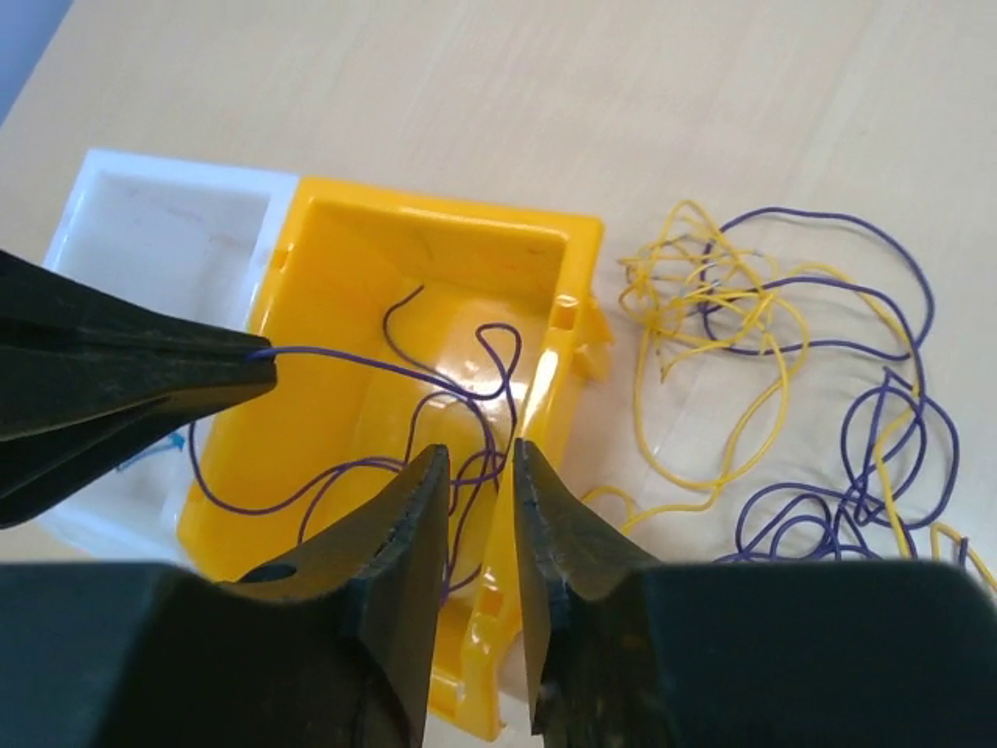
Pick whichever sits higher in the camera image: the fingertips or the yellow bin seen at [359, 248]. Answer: The yellow bin seen at [359, 248]
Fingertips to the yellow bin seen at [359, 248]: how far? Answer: Roughly 14.2 cm
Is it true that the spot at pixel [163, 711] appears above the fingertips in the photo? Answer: No
